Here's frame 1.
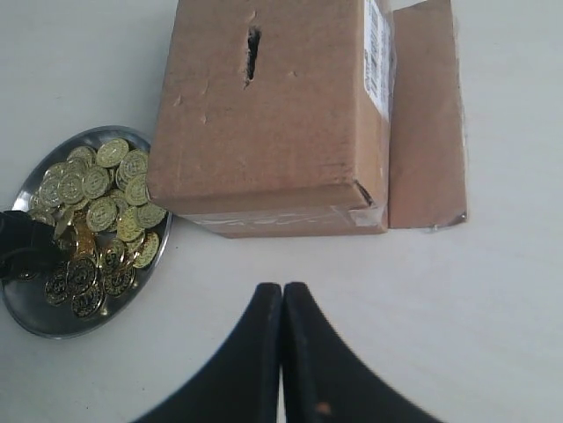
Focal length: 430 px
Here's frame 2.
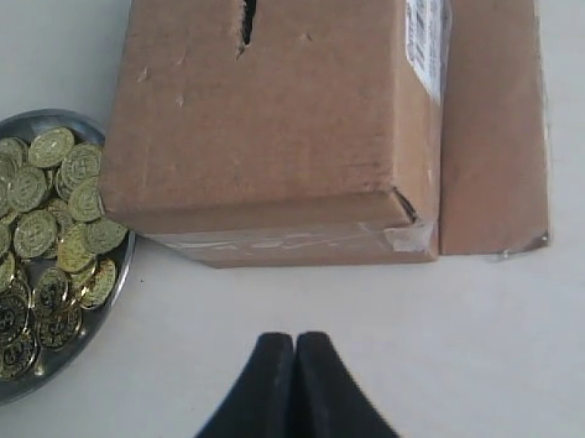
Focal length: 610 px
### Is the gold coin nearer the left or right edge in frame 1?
left

